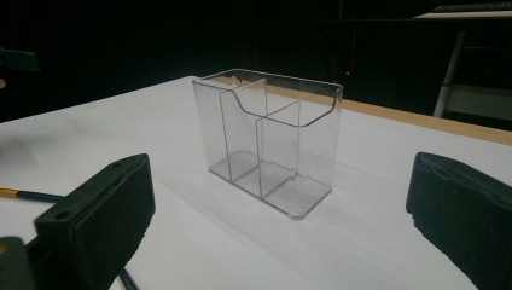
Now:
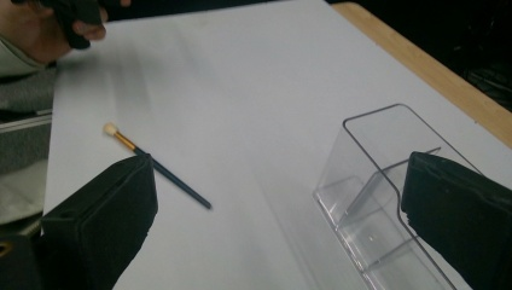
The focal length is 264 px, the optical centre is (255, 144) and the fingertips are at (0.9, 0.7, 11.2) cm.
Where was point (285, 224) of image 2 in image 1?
[187, 196]
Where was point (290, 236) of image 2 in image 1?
[194, 202]
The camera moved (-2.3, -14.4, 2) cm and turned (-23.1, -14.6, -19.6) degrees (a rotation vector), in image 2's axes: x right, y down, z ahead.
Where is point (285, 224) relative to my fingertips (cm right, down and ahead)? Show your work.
In image 1: (187, 196)
Lens distortion: small
Corrected for the turn = (187, 196) rotated by (23.1, 14.6, 19.6) degrees = (260, 76)
Parallax in y = 76 − 224 = -148 px
Pixels from centre = 76 − 144 = -68 px
Depth = (focal length × move down − pixels from centre × move ahead) ÷ parallax = (264 × (-14.4) − (-68) × 2) ÷ (-148) = (-3801.6 − (-136)) ÷ (-148) = -3665.6 ÷ (-148) = 24.8 cm
Right of the camera = (x − centre x) × depth ÷ focal length = (285 − 255) × 24.8 ÷ 264 = 2.8 cm
Down from the camera = (y − centre y) × depth ÷ focal length = (224 − 144) × 24.8 ÷ 264 = 7.5 cm
From the fingertips = (right, down, depth) − fingertips = (2.8, 7.5, 24.8) − (0.9, 0.7, 11.2) = (1.9, 6.8, 13.6) cm
Between the fingers? no
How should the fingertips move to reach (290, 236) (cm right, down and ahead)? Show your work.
In image 1: (194, 202)
Lens distortion: small
Corrected for the turn = (194, 202) rotated by (23.1, 14.6, 19.6) degrees = (265, 83)
Parallax in y = 83 − 236 = -153 px
Pixels from centre = 83 − 144 = -61 px
Depth = (focal length × move down − pixels from centre × move ahead) ÷ parallax = (264 × (-14.4) − (-61) × 2) ÷ (-153) = (-3801.6 − (-122)) ÷ (-153) = -3679.6 ÷ (-153) = 24.0 cm
Right of the camera = (x − centre x) × depth ÷ focal length = (290 − 255) × 24.0 ÷ 264 = 3.2 cm
Down from the camera = (y − centre y) × depth ÷ focal length = (236 − 144) × 24.0 ÷ 264 = 8.4 cm
From the fingertips = (right, down, depth) − fingertips = (3.2, 8.4, 24.0) − (0.9, 0.7, 11.2) = (2.3, 7.7, 12.8) cm
Between the fingers? no
